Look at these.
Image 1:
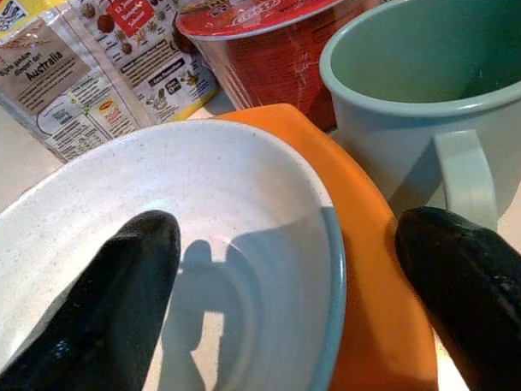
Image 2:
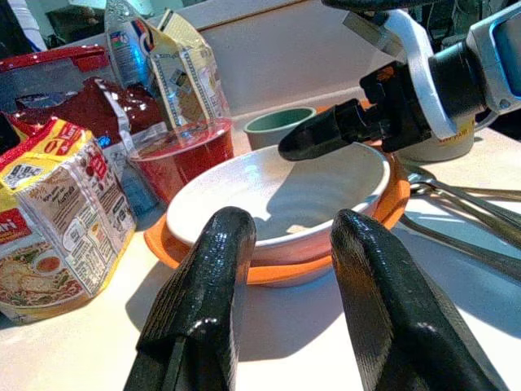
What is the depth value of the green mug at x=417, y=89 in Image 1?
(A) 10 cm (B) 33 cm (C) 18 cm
C
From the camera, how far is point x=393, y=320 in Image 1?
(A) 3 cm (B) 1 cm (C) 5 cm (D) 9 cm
D
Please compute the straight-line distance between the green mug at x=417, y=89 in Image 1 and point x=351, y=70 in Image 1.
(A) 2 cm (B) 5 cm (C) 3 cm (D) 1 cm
B
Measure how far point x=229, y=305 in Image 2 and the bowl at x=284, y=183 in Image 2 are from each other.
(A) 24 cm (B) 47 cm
A
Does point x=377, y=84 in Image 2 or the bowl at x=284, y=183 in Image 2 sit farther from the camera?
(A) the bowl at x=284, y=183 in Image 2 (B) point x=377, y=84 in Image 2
A
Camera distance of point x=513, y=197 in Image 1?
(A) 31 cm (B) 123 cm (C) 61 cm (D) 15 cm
D
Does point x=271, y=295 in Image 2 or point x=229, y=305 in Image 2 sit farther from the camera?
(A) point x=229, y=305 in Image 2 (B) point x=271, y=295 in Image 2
B
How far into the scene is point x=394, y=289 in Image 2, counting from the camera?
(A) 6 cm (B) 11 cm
A
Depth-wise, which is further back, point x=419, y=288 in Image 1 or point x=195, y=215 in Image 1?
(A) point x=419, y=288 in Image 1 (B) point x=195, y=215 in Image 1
B
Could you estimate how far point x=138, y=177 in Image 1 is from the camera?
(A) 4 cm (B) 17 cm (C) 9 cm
B
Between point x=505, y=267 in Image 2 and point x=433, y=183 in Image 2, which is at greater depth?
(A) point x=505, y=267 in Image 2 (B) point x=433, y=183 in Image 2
B
